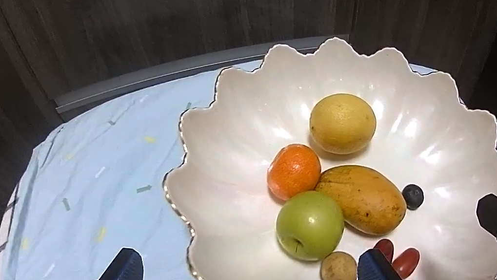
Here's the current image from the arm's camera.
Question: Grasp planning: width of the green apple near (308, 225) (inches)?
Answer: 1.8

